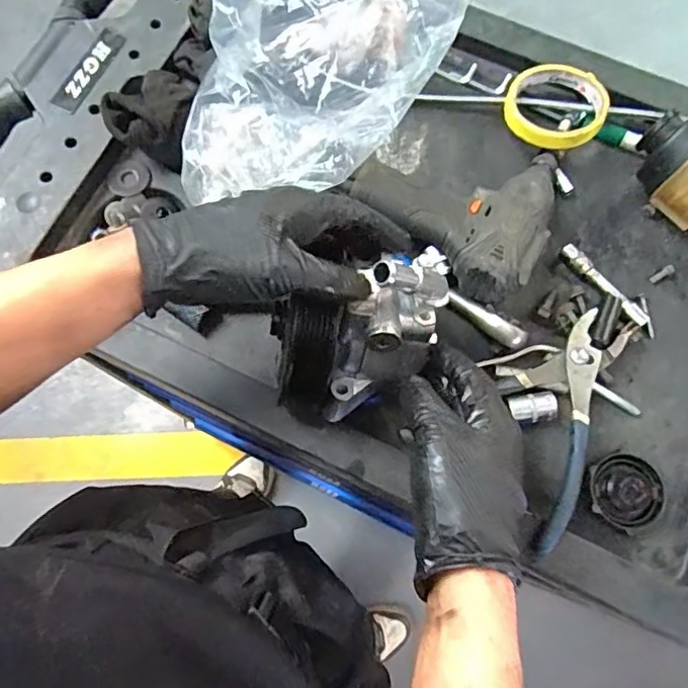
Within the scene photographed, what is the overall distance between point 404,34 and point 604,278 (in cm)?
27.8

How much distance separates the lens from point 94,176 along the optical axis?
52.7 centimetres

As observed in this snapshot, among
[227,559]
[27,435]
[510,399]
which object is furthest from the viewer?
[27,435]

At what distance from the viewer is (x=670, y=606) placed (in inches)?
16.45

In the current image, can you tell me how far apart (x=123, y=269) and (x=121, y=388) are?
121.5 centimetres

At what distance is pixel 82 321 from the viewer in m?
0.333

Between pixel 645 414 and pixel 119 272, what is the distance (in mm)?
419

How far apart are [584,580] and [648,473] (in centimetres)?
9.9

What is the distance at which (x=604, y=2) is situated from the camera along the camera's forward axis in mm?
1690

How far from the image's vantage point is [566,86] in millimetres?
548

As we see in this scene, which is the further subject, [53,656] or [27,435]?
[27,435]

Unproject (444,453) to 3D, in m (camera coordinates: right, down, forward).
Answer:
(0.055, 0.060, 0.315)

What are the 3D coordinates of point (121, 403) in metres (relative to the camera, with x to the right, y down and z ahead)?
(-0.555, 0.148, 1.434)

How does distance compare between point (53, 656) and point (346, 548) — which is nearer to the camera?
point (53, 656)

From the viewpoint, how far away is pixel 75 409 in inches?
56.30

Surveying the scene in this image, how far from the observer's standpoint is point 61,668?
0.223m

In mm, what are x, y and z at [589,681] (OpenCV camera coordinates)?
(533, 733, 1247)

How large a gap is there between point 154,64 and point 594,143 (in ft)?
1.416

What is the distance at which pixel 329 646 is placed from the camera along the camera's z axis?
0.417 m

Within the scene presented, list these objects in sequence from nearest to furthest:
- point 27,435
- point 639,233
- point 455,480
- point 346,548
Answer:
point 455,480 → point 639,233 → point 346,548 → point 27,435

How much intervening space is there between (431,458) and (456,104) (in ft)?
1.280

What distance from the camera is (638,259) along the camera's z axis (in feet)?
1.699

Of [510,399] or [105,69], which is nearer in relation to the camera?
[510,399]
